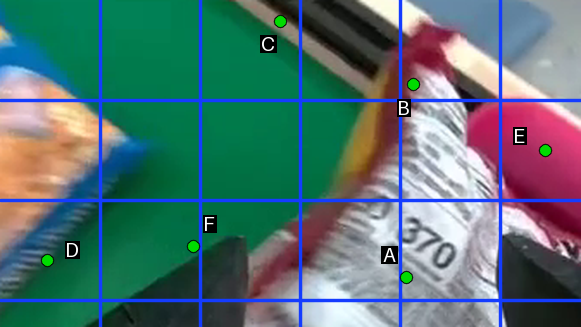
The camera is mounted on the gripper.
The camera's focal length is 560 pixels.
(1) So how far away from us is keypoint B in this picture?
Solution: 5.0 inches
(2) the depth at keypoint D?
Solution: 9.4 inches
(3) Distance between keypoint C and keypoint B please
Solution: 5.5 inches
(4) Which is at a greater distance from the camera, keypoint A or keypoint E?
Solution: keypoint E
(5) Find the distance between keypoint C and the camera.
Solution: 10.1 inches
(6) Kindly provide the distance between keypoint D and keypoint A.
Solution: 7.0 inches
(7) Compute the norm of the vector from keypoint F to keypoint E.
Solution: 5.5 inches
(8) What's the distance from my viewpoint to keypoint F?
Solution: 9.2 inches
